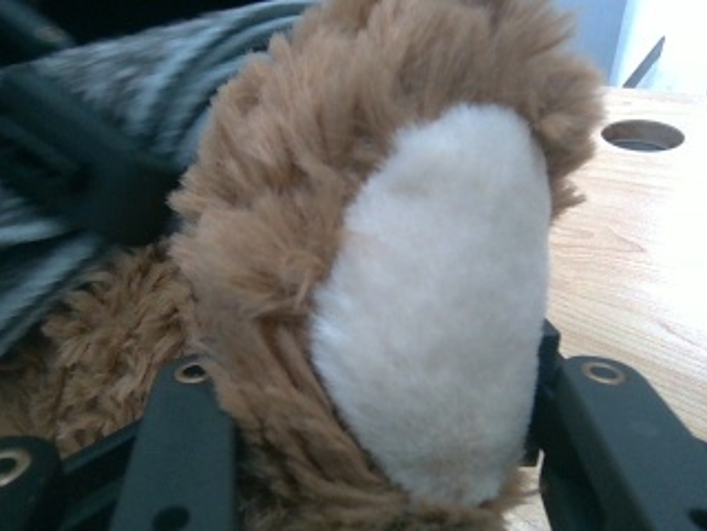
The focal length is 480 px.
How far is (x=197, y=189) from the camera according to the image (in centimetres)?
7.7

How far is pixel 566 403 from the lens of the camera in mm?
70

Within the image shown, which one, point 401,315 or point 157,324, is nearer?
point 401,315

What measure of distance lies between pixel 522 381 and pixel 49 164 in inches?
4.26

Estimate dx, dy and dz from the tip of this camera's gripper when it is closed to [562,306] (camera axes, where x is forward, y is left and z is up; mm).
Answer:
(113, -93, -12)

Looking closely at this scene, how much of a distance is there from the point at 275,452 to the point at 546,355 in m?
0.045

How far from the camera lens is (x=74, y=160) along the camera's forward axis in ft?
0.349

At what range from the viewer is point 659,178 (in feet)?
0.984

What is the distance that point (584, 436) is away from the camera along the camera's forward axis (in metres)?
0.063

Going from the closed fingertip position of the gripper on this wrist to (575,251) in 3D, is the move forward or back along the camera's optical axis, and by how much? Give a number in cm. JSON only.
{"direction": "forward", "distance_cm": 14.3}

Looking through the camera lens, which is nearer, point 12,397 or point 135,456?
point 135,456

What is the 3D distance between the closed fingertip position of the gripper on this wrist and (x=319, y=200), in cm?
4.8

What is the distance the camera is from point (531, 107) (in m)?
0.069

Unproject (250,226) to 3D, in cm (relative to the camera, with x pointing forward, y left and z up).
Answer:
(7.0, 1.5, 0.6)

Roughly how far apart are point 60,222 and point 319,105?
8.1 cm

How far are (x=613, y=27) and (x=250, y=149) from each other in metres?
1.894

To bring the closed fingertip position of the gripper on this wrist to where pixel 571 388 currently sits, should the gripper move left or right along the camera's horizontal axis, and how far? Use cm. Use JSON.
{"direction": "right", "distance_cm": 2.8}

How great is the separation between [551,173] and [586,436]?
37mm

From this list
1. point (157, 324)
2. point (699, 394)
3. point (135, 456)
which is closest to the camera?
point (135, 456)

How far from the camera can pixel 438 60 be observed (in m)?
0.066

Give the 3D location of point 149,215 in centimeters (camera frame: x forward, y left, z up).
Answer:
(10.0, 4.3, 1.1)

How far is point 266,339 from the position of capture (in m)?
0.068

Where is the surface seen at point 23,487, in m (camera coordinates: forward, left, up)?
(0.052, 0.037, -0.025)

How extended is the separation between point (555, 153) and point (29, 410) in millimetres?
116

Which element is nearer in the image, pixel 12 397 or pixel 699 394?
pixel 12 397

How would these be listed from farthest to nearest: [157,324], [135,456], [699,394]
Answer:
[699,394], [157,324], [135,456]

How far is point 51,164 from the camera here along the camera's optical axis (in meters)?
0.106
